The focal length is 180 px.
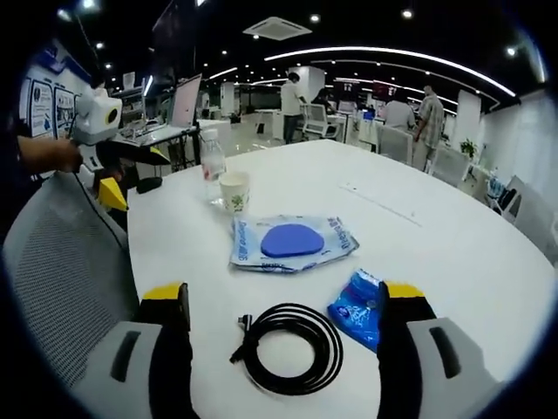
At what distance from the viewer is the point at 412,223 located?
39.6 centimetres

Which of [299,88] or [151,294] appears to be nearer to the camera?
[151,294]

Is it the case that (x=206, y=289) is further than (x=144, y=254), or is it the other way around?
(x=144, y=254)

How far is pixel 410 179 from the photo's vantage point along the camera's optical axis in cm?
67.3

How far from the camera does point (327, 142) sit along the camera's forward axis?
110.6cm

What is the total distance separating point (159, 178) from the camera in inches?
20.74

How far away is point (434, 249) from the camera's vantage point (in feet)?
1.012

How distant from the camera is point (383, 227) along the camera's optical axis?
1.250 feet

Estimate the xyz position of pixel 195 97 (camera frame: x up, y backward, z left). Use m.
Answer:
(0.466, -0.626, 0.372)

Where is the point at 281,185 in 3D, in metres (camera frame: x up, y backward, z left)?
(0.061, -0.543, 0.004)

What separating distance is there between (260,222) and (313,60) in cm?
660.8

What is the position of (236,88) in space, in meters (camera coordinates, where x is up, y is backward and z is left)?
(3.850, -5.027, 1.505)

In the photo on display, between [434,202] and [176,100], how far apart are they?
4.239ft

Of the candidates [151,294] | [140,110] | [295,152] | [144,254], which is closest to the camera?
[151,294]

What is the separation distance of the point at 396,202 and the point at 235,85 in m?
6.252

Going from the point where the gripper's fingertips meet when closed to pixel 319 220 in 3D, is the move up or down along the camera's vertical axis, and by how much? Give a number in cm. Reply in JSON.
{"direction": "up", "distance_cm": 2.6}

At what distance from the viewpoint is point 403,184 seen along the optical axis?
0.612 meters

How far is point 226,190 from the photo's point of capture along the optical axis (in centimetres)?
36.3

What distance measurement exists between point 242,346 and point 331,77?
6987 mm

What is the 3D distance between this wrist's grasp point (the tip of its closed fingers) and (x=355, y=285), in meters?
0.127

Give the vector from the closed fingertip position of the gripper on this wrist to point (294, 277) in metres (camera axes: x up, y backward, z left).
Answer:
(-0.054, -0.142, -0.007)

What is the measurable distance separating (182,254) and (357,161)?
81.4 cm

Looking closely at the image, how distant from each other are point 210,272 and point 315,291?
0.542 feet

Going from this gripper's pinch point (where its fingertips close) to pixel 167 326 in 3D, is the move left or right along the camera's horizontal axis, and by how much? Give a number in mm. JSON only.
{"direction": "left", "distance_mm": 65}

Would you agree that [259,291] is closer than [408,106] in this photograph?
Yes

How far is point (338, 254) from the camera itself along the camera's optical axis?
0.981 feet

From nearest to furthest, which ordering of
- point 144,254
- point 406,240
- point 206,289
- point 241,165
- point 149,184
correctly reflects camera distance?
point 206,289 → point 144,254 → point 406,240 → point 149,184 → point 241,165
